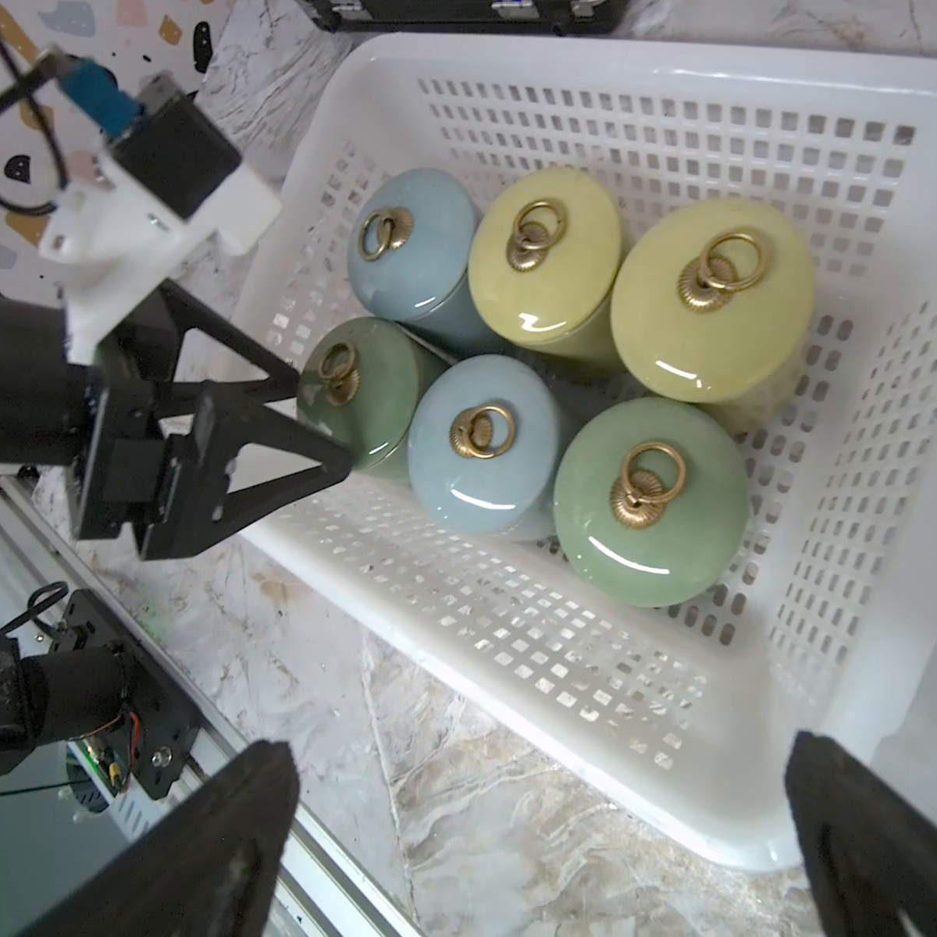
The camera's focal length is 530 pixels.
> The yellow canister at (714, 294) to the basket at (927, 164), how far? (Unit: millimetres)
92 millimetres.
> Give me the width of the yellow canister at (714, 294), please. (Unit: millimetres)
78 millimetres.
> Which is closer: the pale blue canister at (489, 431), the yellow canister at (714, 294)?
The yellow canister.
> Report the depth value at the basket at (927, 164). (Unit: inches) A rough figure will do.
8 inches.
